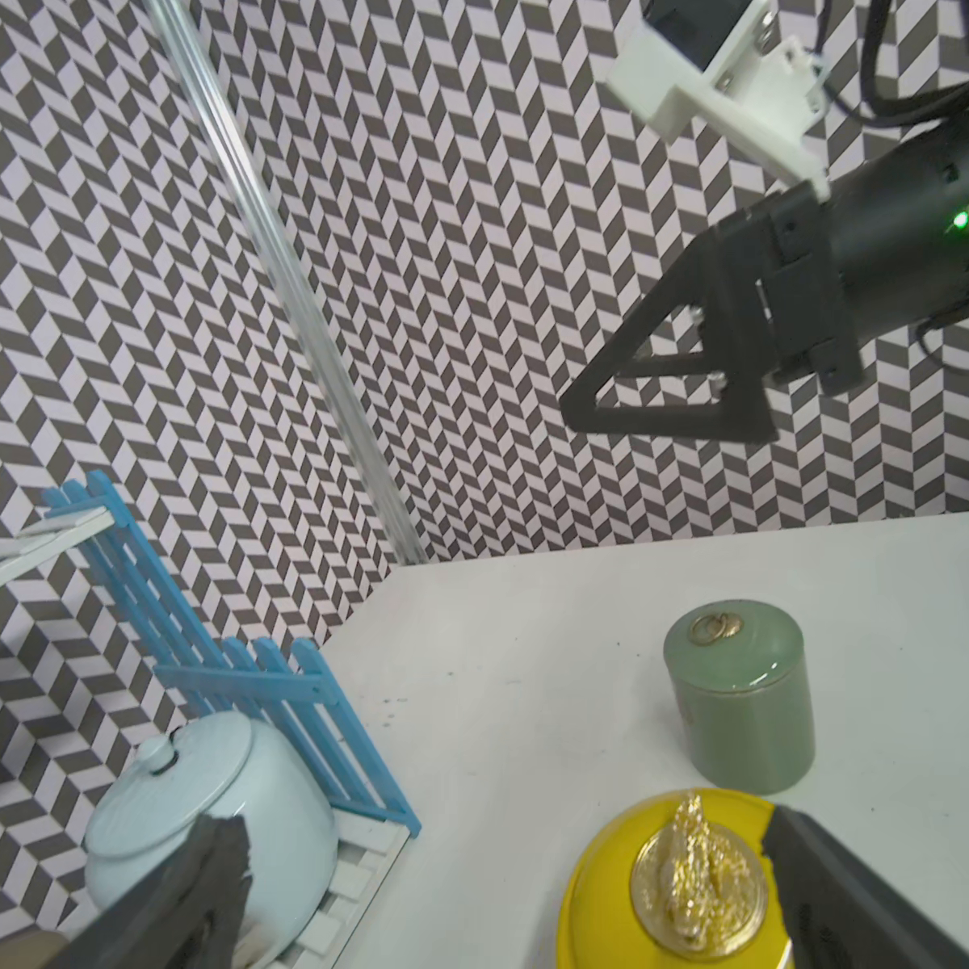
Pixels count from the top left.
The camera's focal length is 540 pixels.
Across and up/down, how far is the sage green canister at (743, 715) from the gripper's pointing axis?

right: 0.151 meters, down: 0.146 meters

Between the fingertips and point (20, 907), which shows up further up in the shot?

the fingertips

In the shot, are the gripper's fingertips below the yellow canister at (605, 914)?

no

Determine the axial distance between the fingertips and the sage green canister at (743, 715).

0.169 meters

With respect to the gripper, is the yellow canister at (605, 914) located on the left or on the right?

right

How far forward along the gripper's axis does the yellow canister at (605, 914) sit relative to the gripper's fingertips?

0.063 meters

